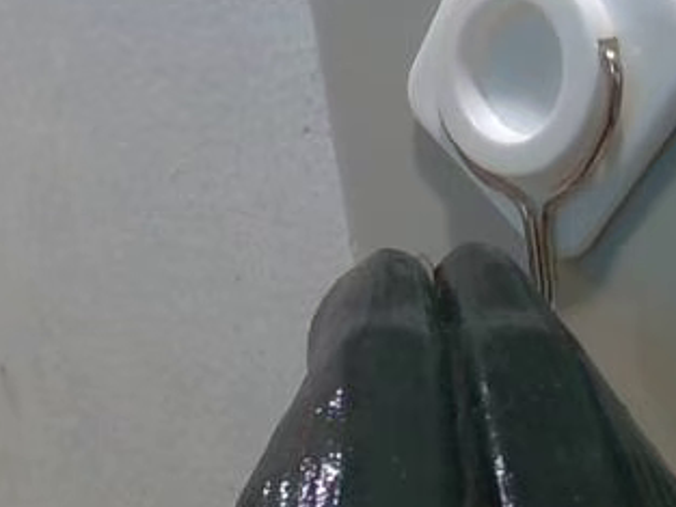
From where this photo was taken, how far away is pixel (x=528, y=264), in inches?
It's 4.6 in away.
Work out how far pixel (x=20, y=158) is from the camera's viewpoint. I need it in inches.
Depth: 11.0 in.
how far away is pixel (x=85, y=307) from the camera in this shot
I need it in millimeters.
253 mm from the camera.
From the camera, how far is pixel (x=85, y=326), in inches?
Roughly 10.0 in.
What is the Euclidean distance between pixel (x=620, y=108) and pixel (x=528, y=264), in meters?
Estimated: 0.025 m.
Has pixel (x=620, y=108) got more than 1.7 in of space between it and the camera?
Yes.
